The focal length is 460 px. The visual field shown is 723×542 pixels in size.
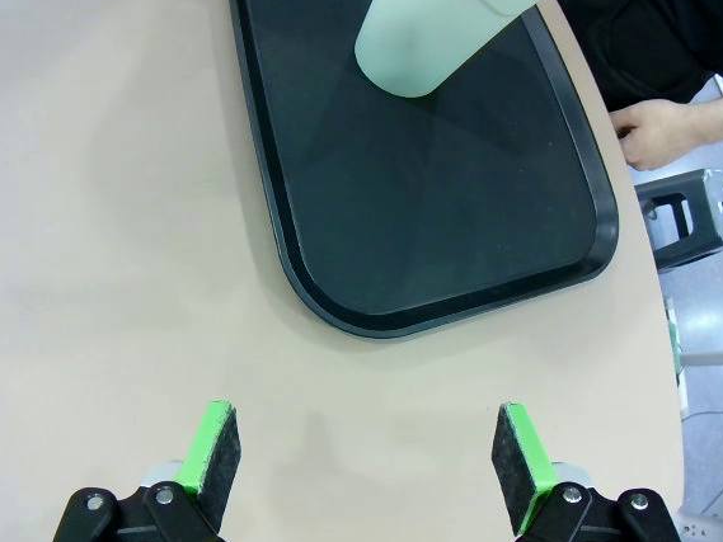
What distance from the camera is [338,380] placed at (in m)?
0.259

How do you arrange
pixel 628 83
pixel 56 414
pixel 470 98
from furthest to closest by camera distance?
1. pixel 628 83
2. pixel 470 98
3. pixel 56 414

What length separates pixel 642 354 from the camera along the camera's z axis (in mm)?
334

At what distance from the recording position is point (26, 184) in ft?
0.726

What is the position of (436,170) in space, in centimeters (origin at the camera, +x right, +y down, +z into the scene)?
(5.0, -6.7, 29.7)

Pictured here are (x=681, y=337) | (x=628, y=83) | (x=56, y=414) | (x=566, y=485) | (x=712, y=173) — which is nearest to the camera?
(x=566, y=485)

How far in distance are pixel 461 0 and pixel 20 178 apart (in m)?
0.270

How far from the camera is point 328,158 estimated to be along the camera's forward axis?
0.906ft

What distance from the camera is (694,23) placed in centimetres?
36.3

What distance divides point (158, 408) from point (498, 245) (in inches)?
9.31

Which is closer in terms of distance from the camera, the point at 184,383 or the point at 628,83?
the point at 184,383

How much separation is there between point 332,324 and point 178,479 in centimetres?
15.5

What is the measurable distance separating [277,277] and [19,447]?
0.614ft

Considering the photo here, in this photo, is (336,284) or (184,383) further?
(336,284)

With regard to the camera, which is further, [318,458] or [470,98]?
[470,98]

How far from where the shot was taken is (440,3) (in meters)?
0.206

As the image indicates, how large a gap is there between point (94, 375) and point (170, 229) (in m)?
0.093

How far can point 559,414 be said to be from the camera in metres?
0.299

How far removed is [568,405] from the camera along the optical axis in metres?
0.302

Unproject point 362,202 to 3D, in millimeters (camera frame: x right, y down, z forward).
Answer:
(1, -42, 277)

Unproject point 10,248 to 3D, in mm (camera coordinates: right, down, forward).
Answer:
(-206, -15, 213)

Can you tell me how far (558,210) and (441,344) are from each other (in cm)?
14.2

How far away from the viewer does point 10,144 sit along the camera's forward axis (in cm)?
22.0
